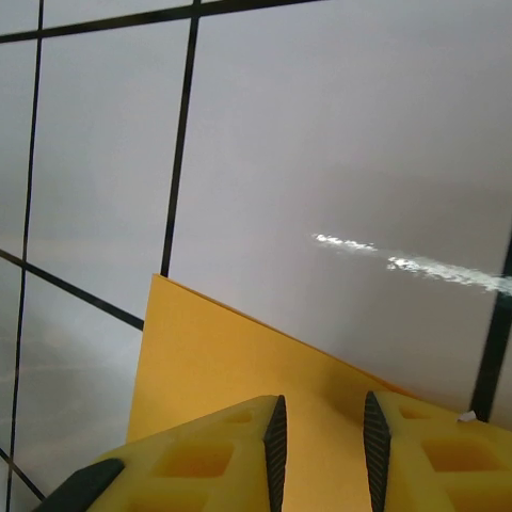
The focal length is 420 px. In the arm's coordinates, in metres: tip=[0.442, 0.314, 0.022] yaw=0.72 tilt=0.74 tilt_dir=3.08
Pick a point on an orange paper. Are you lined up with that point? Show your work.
Orange paper: pixel (209, 357)
Where the gripper would land if lowered straight down: (342, 408)
Error right in the picture ≈ -0.044 m
Error up in the picture ≈ 0.008 m
Picture right, in the arm's axes = (cos(yaw), sin(yaw)) = (cos(0.72), sin(0.72)) = (0.752, 0.659)
Picture up, in the arm's axes = (-sin(yaw), cos(yaw)) = (-0.659, 0.752)
Move = error right · picture right + error up · picture up = -0.044 · (0.752, 0.659) + 0.008 · (-0.659, 0.752) = (-0.038, -0.023) m
Goal = tip + move = (0.442, 0.314) + (-0.038, -0.023) = (0.404, 0.291) m
Distance to move = √((-0.038)² + (-0.023)²) = 0.044 m
Lined up (within 0.02 m)? 0.044 ≥ 0.02, so no
